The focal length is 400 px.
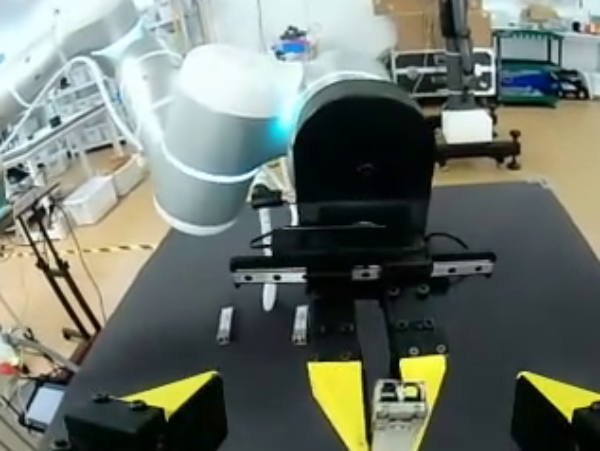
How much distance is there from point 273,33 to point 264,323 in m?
3.90

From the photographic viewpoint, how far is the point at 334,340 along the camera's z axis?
166 millimetres

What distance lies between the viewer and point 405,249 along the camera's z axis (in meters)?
0.19

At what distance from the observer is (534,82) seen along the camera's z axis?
3.19 meters

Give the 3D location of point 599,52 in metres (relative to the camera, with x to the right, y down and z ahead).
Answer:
(3.117, -1.980, 3.149)

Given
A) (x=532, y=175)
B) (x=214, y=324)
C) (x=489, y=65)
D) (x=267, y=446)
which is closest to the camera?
(x=267, y=446)

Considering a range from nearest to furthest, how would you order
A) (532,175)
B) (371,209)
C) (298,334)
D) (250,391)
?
(371,209)
(250,391)
(298,334)
(532,175)

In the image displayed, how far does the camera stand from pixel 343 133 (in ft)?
0.58

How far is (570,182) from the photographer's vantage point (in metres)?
1.98

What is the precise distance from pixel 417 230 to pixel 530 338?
0.829ft

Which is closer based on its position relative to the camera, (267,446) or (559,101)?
(267,446)

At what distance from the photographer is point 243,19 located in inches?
147.51

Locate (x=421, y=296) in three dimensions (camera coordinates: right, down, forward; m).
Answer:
(0.056, 0.033, 0.179)

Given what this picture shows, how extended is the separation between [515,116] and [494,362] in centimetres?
334.3

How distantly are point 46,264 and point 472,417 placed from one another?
174.0cm

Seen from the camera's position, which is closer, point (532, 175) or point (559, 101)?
point (532, 175)

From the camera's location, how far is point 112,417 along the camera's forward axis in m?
0.07

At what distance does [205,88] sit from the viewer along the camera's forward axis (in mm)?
301

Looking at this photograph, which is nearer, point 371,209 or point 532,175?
point 371,209

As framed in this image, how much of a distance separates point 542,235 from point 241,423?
1.477 feet

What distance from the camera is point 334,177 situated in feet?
0.62

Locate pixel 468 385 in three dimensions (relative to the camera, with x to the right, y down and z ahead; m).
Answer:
(0.151, 0.150, 0.326)

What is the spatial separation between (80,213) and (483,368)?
10.747 feet
